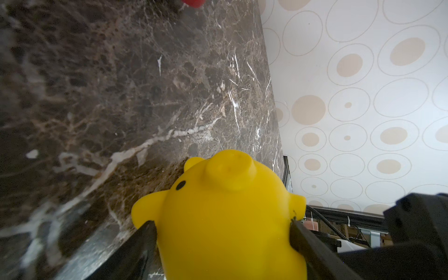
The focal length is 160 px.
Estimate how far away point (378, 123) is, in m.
0.487
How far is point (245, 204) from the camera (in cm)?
8.5
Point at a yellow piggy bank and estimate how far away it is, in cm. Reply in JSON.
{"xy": [223, 215], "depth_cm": 8.2}
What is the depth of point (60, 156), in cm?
8.4
